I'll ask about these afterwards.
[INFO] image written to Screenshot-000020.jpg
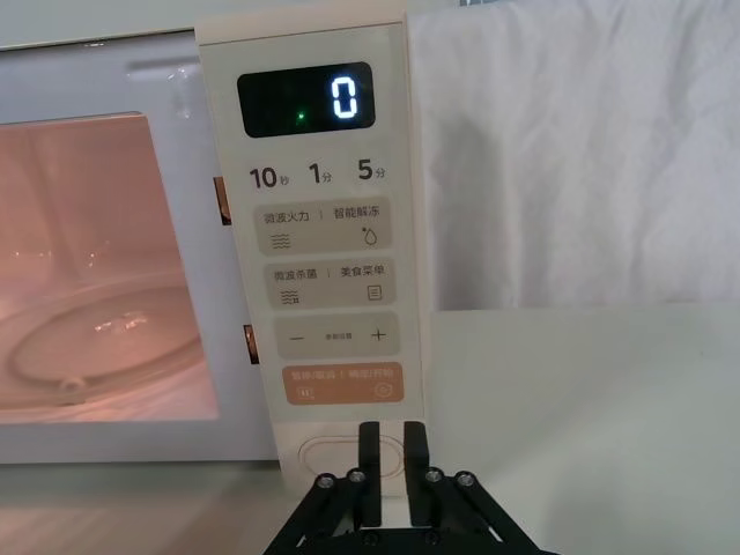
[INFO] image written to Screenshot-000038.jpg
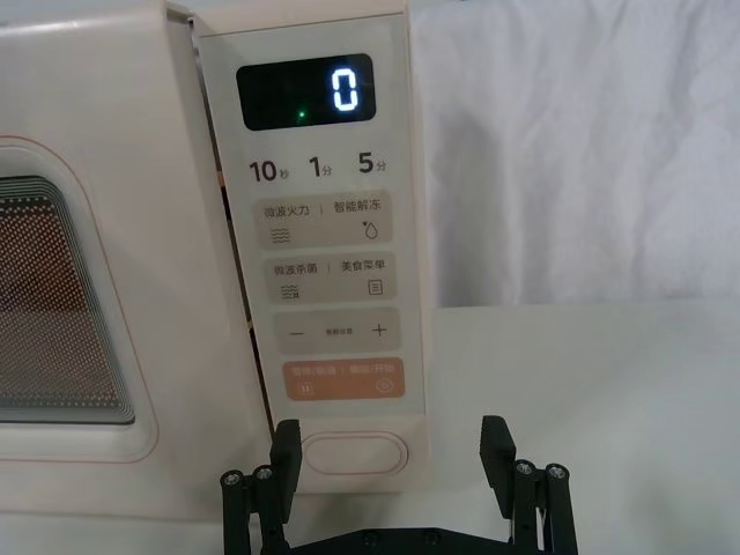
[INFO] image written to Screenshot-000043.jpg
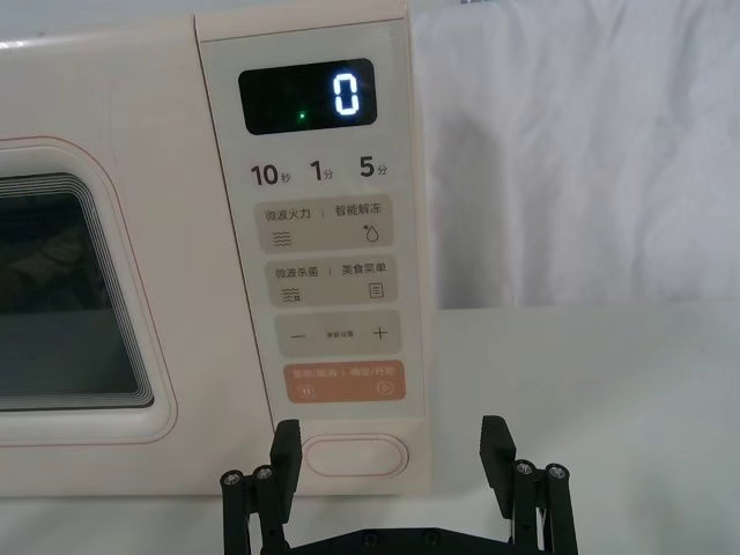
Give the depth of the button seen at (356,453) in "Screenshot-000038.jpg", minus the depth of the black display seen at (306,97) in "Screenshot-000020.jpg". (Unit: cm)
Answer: 6.3 centimetres
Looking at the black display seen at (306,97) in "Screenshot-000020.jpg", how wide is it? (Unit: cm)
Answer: 2.4 centimetres
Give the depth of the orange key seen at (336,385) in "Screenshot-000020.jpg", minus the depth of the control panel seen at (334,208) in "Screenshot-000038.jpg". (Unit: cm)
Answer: 3.3 centimetres
